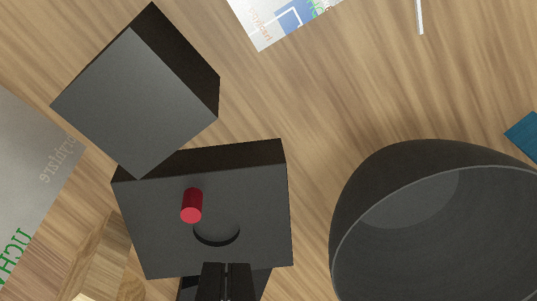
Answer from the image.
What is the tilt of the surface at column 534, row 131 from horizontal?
Approximately 90 degrees.
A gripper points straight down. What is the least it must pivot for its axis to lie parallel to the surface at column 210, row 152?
Approximately 0 degrees.
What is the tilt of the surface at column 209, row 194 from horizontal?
Approximately 0 degrees.
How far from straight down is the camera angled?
Approximately 32 degrees.
